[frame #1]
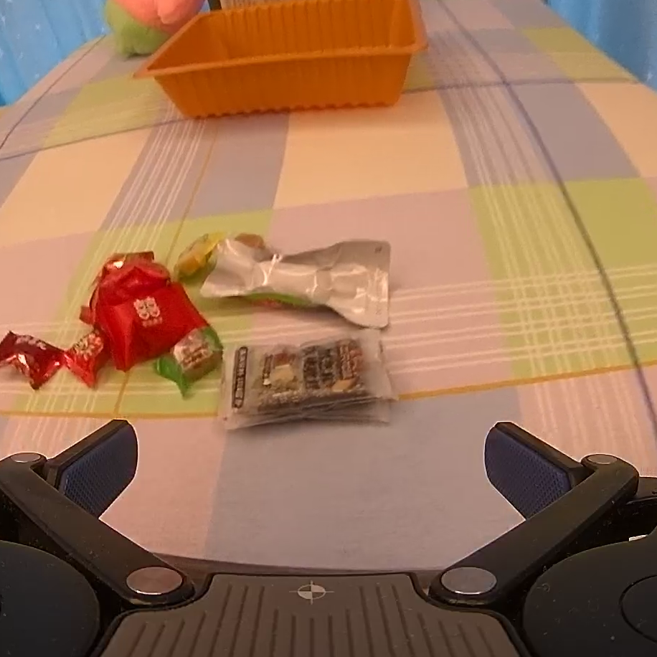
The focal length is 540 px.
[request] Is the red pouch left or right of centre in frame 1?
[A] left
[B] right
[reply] [A]
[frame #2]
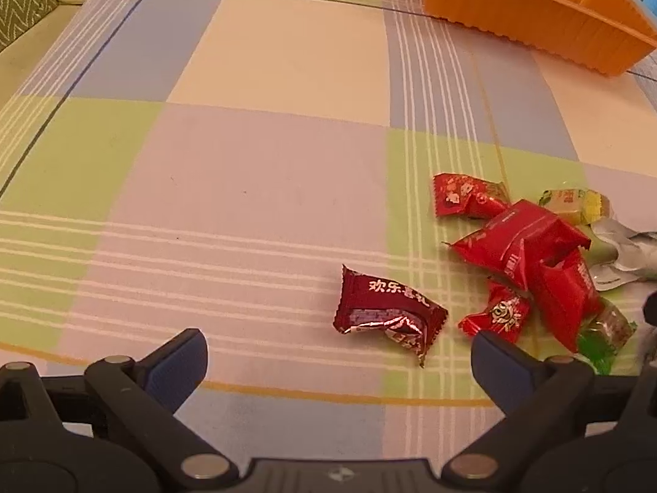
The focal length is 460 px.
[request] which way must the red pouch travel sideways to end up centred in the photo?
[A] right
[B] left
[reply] [B]
